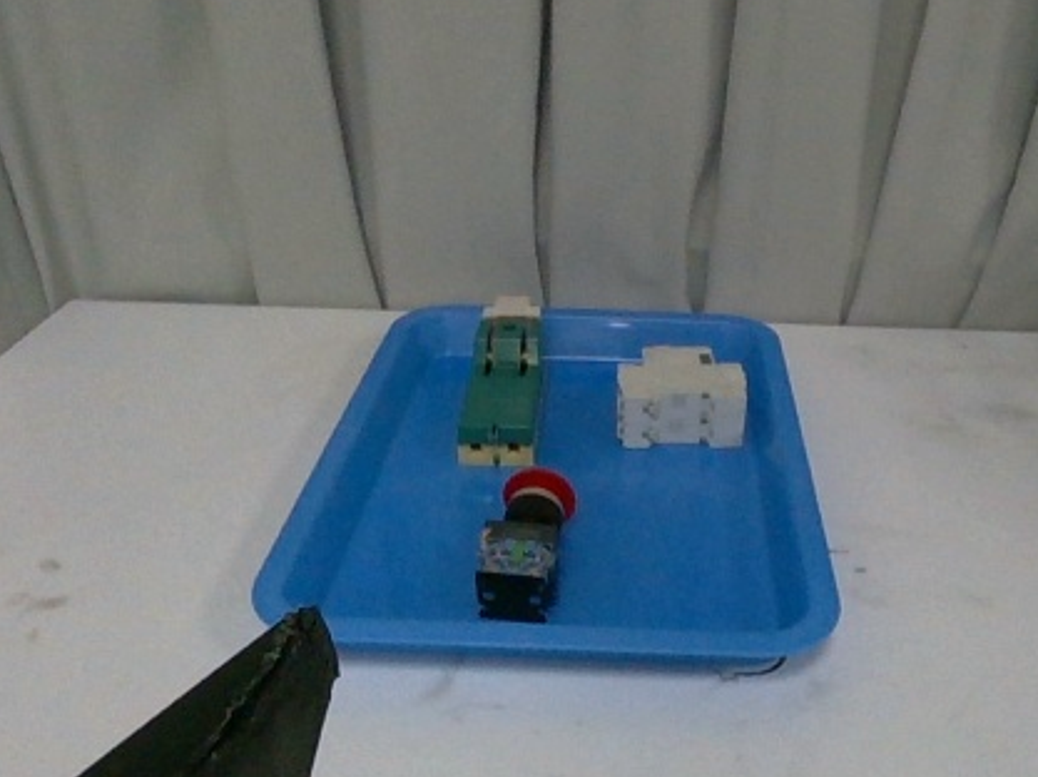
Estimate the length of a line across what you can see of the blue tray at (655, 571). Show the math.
True span ≈ 26.1 cm
Edge pixels: (314, 471), (816, 499)
Span in the image = √((816 − 314)² + (499 − 471)²) = 503 px
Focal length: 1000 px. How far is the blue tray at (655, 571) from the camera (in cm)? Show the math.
Distance = focal length × true span ÷ span in the image = 1000 × 26.1 ÷ 503 = 51.9 cm
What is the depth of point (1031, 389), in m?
0.679
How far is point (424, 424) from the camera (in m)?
0.619
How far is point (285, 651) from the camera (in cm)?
8.9
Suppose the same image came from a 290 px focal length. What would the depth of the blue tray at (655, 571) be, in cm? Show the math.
Distance = focal length × true span ÷ span in the image = 290 × 26.1 ÷ 503 = 15.0 cm
